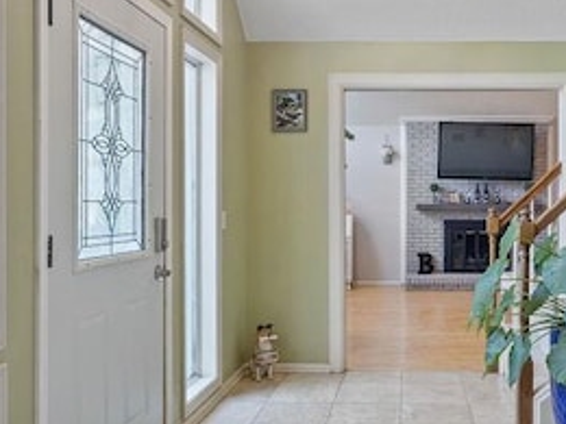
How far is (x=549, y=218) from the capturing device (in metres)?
2.84

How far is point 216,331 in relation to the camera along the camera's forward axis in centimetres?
381

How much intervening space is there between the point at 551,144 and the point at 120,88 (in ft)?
22.9

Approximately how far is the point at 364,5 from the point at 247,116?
3.42 ft

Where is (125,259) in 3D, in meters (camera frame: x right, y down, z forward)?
(-0.59, 0.18, 2.69)

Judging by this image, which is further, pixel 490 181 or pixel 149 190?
pixel 490 181

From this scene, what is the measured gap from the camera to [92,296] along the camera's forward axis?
8.12 feet

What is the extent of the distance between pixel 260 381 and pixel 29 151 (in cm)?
246

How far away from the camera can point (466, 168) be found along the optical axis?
8.58 metres

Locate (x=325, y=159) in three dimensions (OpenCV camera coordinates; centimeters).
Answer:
(30, -35, 429)

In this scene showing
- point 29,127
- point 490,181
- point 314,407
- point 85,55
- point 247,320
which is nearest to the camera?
point 29,127

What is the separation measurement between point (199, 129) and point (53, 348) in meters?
1.79

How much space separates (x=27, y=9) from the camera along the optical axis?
81.5 inches

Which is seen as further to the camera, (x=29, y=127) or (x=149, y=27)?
(x=149, y=27)

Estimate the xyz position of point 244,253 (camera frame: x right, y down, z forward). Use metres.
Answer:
(-0.22, 0.27, 4.35)

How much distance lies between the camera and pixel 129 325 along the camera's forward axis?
2.74m

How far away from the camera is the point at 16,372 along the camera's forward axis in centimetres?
204

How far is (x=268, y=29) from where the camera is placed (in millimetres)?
4259

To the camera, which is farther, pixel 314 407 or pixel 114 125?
pixel 314 407

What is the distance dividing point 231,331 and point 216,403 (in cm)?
49

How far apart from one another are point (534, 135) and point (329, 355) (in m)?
5.47

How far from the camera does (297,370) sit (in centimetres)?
433

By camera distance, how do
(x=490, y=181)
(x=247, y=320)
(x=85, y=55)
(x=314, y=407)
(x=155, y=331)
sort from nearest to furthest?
(x=85, y=55)
(x=155, y=331)
(x=314, y=407)
(x=247, y=320)
(x=490, y=181)
